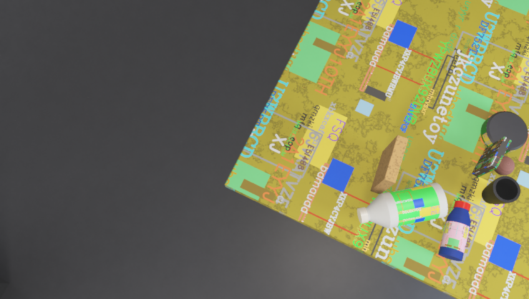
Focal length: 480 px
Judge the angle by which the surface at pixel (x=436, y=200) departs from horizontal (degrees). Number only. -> 4
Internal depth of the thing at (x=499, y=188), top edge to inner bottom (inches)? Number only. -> 3
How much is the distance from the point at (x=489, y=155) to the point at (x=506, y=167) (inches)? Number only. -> 2
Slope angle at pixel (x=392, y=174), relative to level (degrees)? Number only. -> 0
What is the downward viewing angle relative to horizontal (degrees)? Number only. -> 75
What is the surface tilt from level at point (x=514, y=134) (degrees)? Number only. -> 0
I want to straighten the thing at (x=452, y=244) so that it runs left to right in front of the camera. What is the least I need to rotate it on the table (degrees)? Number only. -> 71
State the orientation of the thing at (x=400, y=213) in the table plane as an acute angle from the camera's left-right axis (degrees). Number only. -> 11
